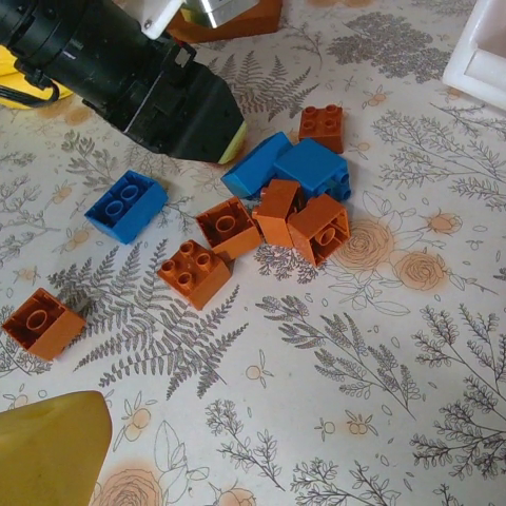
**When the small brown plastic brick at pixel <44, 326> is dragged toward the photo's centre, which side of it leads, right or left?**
right

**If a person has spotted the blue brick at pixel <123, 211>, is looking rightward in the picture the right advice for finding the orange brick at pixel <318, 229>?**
yes

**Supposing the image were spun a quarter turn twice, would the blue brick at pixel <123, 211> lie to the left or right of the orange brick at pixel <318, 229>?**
right

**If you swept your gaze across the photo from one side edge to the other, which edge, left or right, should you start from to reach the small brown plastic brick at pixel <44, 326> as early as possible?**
left

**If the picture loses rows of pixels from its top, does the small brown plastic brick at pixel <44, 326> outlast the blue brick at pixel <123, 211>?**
yes

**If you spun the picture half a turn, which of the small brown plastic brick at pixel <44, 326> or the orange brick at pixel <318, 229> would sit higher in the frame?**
the small brown plastic brick

